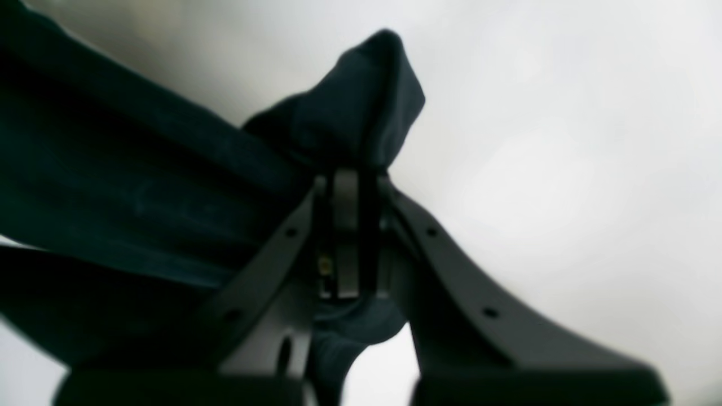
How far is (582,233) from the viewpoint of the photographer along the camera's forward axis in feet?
1.62

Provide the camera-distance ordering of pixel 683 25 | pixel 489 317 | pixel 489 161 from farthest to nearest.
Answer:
pixel 489 161
pixel 683 25
pixel 489 317

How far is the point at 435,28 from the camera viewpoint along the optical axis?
1.163 feet

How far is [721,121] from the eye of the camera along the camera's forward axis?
34.4 centimetres

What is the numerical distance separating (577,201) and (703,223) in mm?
156

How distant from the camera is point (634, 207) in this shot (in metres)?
0.43

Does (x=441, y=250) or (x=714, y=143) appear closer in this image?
(x=441, y=250)

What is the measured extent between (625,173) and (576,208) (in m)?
0.08

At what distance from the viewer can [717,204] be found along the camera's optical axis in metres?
0.39

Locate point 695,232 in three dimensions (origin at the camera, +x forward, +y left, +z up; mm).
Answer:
(427, -469, -41)

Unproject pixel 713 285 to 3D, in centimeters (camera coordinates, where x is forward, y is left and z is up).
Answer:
(47.5, -55.3, -12.8)

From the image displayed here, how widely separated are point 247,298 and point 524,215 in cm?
53.0

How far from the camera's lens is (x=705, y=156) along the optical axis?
1.190 feet

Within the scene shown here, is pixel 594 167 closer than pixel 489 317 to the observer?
No

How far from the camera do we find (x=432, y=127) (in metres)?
0.44

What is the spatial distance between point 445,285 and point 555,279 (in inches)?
25.20

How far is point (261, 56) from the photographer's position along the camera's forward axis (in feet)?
1.35

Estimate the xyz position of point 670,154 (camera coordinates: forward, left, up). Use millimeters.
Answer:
(371, -376, 60)

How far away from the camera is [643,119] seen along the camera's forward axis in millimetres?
358

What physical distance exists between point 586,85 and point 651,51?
0.216ft

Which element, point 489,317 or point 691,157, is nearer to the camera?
point 489,317

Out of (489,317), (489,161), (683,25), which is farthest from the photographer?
(489,161)

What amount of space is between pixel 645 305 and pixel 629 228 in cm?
20.7
